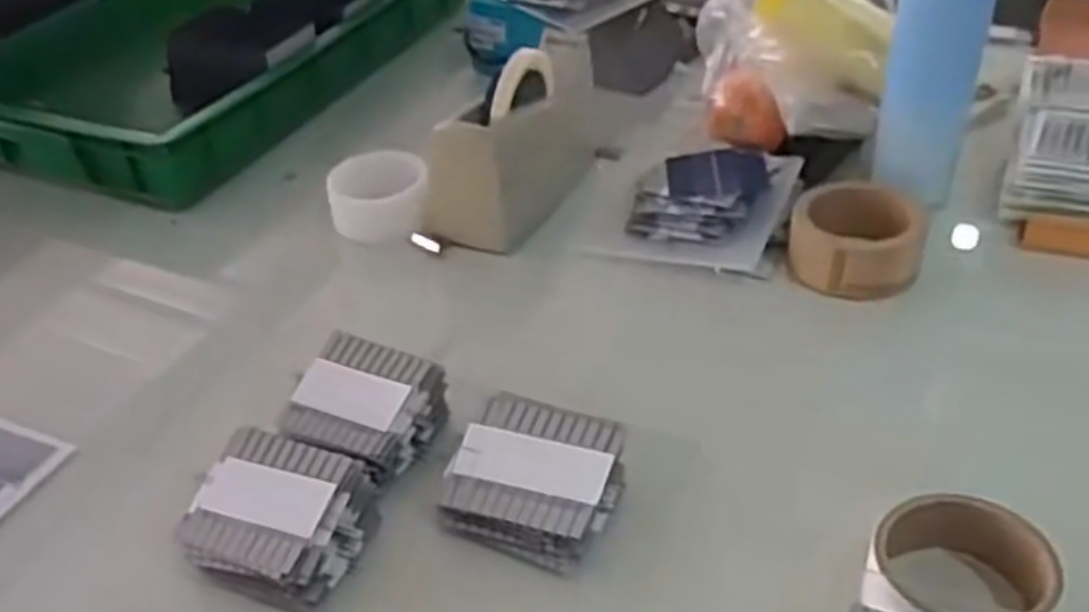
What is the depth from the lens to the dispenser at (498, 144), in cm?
85.6
